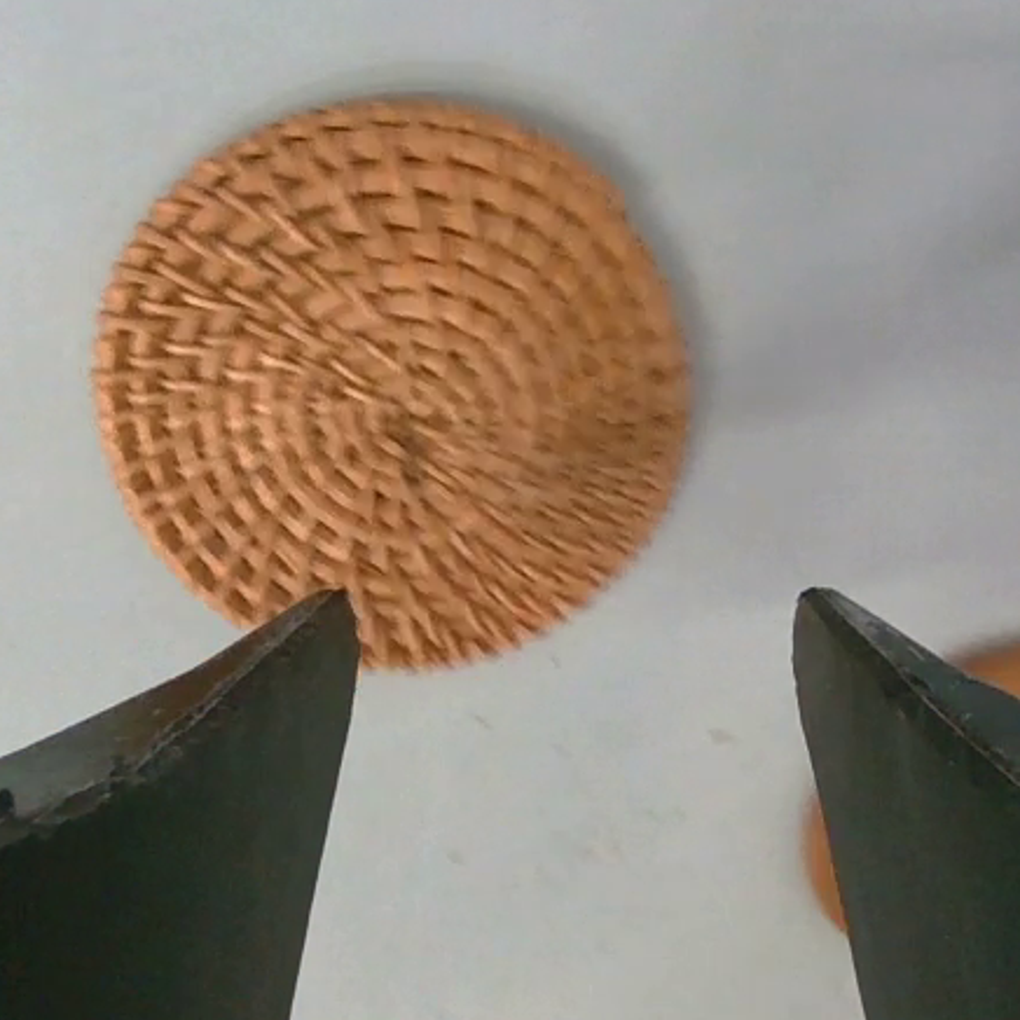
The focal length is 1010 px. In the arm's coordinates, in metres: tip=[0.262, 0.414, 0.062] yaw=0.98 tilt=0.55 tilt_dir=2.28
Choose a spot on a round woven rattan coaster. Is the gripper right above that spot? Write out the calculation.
Round woven rattan coaster: pixel (391, 349)
Spot straight below the gripper: (541, 515)
Error right in the picture ≈ -0.025 m
Error up in the picture ≈ 0.032 m
Picture right, in the arm's axes = (cos(yaw), sin(yaw)) = (cos(0.98), sin(0.98)) = (0.557, 0.830)
Picture up, in the arm's axes = (-sin(yaw), cos(yaw)) = (-0.830, 0.557)
Move = error right * picture right + error up * picture up = -0.025 * (0.557, 0.830) + 0.032 * (-0.830, 0.557) = (-0.040, -0.003) m
New position = tip + move = (0.262, 0.414) + (-0.040, -0.003) = (0.222, 0.411) m
Distance to move = sqrt((-0.040)^2 + (-0.003)^2) = 0.040 m
Lined up (within 0.02 m)? 0.040 >= 0.02, so no
